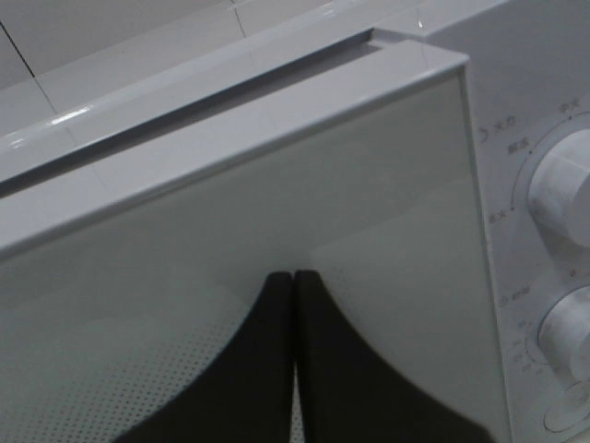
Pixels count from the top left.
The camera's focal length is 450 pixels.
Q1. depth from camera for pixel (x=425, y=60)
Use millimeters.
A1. 114 millimeters.

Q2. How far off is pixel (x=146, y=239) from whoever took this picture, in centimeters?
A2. 10.4 centimeters.

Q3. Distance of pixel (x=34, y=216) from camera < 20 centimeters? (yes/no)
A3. Yes.

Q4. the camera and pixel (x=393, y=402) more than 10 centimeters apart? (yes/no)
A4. No.

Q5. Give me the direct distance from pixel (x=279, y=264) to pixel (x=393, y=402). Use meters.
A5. 0.057 meters.

